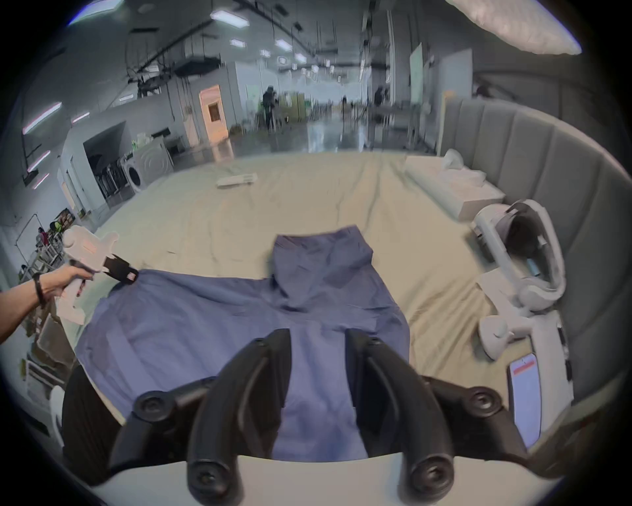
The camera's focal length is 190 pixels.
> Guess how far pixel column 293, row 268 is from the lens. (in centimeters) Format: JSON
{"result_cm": 29.7}
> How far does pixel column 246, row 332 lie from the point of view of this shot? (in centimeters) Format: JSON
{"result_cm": 23.2}
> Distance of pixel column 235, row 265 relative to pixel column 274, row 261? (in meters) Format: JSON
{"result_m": 0.082}
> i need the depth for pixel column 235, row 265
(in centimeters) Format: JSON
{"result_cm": 32.4}
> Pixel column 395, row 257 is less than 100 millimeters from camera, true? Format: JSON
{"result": false}
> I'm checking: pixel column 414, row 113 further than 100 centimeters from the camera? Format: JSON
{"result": true}
